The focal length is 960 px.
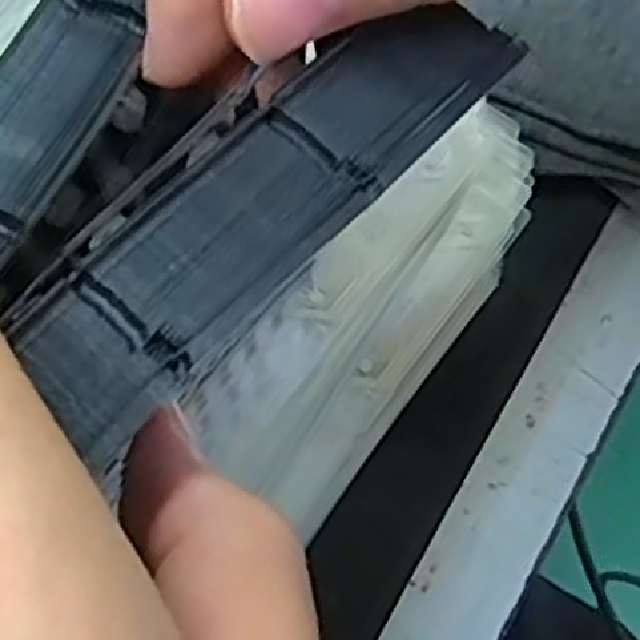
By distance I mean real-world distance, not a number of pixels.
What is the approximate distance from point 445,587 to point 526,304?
82 millimetres

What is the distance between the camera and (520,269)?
0.935ft

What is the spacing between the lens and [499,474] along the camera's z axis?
0.872 feet

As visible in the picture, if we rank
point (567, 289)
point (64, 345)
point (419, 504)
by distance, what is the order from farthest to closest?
point (567, 289), point (419, 504), point (64, 345)

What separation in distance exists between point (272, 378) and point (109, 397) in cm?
11.5

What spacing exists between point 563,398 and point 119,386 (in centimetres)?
18.5

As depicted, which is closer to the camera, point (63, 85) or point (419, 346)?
point (63, 85)

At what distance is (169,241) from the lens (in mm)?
121

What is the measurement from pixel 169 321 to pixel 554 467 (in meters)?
0.175

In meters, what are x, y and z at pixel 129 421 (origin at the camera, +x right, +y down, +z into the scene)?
(-0.023, 0.012, 0.113)

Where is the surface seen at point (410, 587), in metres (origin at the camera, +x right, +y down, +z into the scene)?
(0.022, 0.068, 0.252)

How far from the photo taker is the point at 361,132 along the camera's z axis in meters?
0.132

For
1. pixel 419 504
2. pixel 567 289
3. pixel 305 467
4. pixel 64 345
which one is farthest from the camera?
pixel 567 289

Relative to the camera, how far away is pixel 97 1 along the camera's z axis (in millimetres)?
129

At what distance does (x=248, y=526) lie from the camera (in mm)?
128

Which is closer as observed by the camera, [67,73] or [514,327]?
[67,73]

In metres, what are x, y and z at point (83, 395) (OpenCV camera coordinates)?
(-0.029, 0.009, 0.113)

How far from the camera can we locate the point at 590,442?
0.895 ft

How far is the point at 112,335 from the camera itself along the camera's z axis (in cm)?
11.7

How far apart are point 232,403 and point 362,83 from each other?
0.105 m

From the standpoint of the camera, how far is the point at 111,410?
0.113 m

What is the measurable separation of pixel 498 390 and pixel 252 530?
6.17 inches
